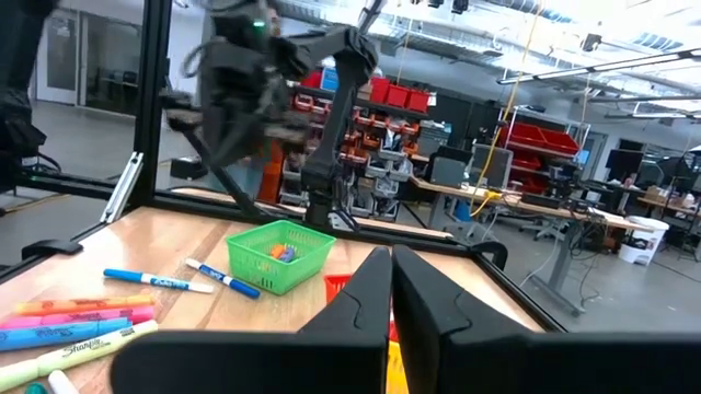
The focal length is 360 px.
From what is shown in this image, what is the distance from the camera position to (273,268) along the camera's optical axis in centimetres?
48.3

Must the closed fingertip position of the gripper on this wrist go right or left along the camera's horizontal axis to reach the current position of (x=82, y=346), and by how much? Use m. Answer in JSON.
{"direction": "left", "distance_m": 0.252}

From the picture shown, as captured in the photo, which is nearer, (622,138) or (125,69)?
(125,69)

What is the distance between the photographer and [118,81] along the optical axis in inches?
172.17

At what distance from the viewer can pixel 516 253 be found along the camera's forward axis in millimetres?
3552

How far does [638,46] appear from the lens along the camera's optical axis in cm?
394.4

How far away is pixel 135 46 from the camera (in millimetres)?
4312

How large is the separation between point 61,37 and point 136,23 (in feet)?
2.796

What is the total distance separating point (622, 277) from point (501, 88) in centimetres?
268.7

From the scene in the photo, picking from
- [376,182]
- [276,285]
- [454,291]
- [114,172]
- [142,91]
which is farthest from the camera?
[114,172]

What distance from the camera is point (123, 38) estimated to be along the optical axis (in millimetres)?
4268

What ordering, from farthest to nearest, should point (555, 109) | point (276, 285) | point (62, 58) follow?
point (555, 109) > point (62, 58) > point (276, 285)

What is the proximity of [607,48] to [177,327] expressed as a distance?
533.2 centimetres

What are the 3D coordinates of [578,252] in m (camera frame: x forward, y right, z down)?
(2.865, 1.845, 0.442)

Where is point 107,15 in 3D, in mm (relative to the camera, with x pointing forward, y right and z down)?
(4193, -2945, -2191)

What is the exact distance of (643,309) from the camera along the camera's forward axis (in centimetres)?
287.9

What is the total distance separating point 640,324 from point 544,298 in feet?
2.273

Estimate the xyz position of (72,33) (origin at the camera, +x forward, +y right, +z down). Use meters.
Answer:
(4.166, -3.342, -1.967)

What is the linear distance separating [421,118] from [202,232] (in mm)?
1842

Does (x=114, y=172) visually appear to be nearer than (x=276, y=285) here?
No

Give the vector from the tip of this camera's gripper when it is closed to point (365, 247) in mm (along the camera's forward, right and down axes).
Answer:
(627, 15, 85)

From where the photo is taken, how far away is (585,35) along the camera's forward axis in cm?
393.2

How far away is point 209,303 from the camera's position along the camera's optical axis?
43.8 cm

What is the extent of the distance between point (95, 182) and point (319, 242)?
0.494 m

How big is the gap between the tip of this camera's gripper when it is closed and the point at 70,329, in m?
0.367

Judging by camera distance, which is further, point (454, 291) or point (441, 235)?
point (441, 235)

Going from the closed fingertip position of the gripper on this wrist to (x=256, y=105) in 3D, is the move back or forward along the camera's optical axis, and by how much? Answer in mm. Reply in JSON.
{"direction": "forward", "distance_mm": 322}
